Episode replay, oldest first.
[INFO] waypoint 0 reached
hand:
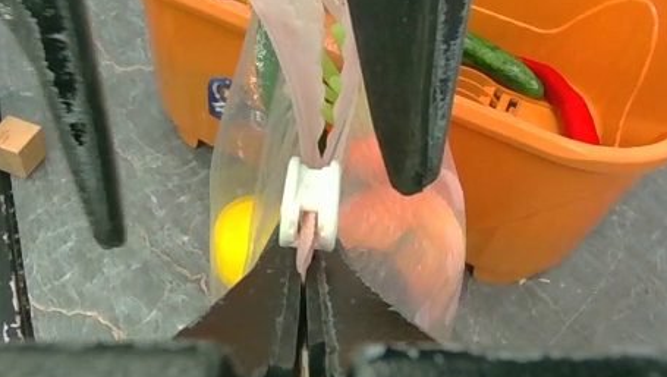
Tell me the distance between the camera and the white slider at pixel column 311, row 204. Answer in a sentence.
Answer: The range from the camera to the white slider at pixel column 311, row 204 is 4.6 inches.
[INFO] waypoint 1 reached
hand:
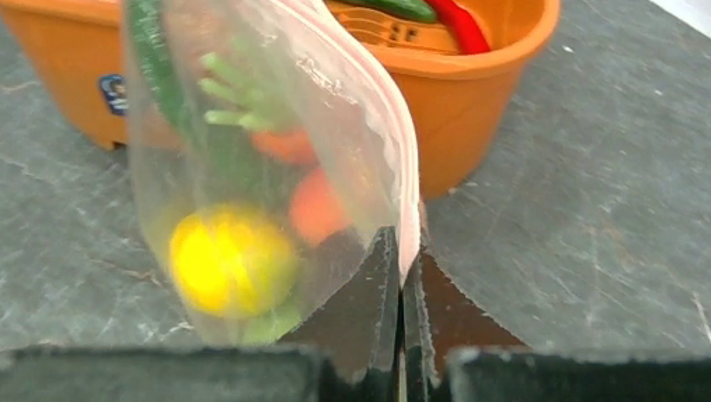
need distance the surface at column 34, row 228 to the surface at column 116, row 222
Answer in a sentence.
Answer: Measured point to point, the surface at column 34, row 228 and the surface at column 116, row 222 are 2.2 inches apart.
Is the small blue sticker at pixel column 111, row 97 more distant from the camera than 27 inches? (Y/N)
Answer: N
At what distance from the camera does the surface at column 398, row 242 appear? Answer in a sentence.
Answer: The depth of the surface at column 398, row 242 is 5.1 inches.
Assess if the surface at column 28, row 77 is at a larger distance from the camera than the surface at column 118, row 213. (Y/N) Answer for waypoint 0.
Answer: Y
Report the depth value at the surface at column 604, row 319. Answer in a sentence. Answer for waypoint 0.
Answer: The camera is separated from the surface at column 604, row 319 by 18.2 inches.
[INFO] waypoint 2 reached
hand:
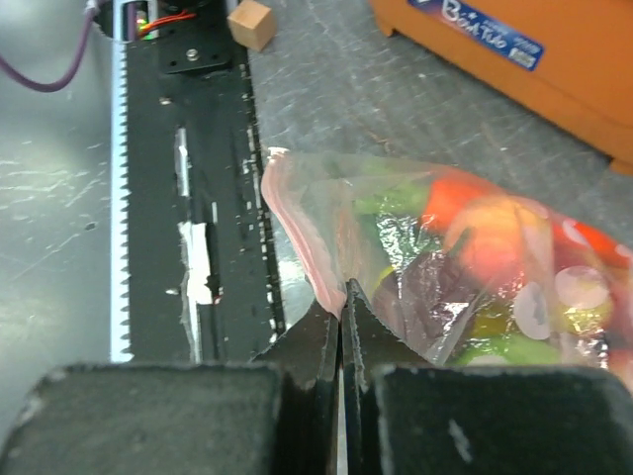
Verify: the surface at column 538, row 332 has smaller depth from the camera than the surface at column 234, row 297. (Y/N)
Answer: Y
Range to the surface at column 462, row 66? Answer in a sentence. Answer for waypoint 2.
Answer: The surface at column 462, row 66 appears at a camera distance of 14.4 inches.
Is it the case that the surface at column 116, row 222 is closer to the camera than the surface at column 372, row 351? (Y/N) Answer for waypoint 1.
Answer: N
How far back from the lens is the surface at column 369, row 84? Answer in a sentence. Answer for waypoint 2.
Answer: The distance from the camera to the surface at column 369, row 84 is 15.8 inches.
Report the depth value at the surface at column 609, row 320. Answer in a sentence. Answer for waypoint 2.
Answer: The range from the camera to the surface at column 609, row 320 is 8.4 inches.
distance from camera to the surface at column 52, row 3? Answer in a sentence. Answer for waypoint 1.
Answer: The surface at column 52, row 3 appears at a camera distance of 13.6 inches.
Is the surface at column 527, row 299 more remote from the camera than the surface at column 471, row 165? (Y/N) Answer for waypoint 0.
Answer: Y
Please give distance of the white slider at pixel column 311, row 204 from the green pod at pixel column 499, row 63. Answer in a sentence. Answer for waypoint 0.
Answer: As the crow flies, the white slider at pixel column 311, row 204 to the green pod at pixel column 499, row 63 is 19.0 inches.
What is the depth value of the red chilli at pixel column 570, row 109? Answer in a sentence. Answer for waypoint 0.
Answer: The image puts the red chilli at pixel column 570, row 109 at a depth of 20.9 inches.
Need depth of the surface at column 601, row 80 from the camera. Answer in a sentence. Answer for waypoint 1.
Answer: The depth at the surface at column 601, row 80 is 22.3 inches.
